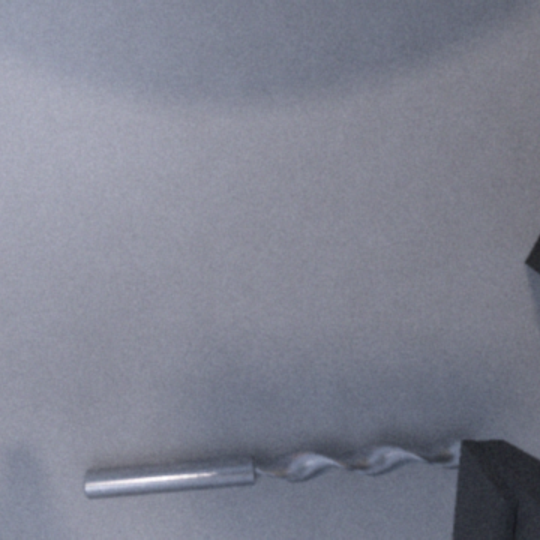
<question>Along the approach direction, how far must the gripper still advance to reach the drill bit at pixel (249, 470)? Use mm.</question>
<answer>About 26 mm.</answer>
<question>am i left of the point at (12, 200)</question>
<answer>No.</answer>
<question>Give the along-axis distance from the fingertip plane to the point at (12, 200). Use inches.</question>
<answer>About 1.2 in.</answer>
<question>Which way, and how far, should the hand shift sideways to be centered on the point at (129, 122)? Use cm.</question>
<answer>Left 1.0 cm.</answer>
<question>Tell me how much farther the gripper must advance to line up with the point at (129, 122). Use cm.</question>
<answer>About 3.1 cm.</answer>
